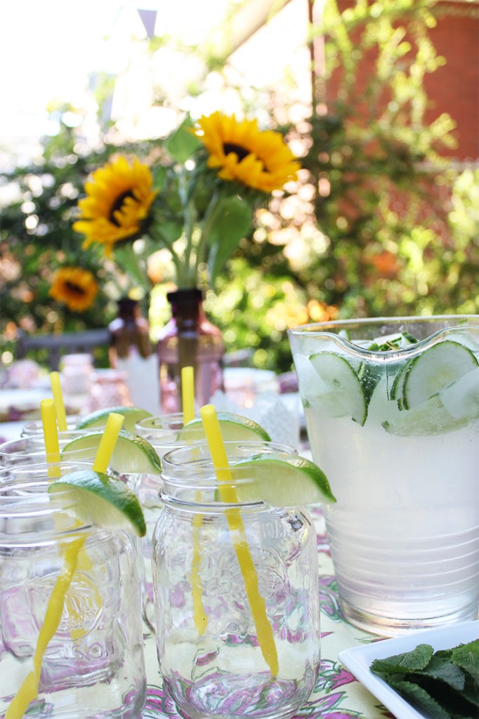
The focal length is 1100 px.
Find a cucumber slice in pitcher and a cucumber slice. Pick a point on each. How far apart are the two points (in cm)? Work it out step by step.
Cucumber slice in pitcher: at (436, 371), depth ≈ 63.0 cm
Cucumber slice: at (425, 420), depth ≈ 64.2 cm
Offset across the image ≈ 2.9 cm
Depth offset = 64.2 - 63.0 = 1.2 cm
Total distance = √(offset across the image² + depth offset²) = √(2.9² + 1.2²) = 3.1 cm
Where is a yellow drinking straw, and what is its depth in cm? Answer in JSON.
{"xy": [241, 541], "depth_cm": 60.4}
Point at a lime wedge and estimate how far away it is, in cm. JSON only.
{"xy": [281, 481], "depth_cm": 58.7}
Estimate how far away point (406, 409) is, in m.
0.637
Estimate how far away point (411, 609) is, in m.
0.673
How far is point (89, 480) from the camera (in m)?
0.562
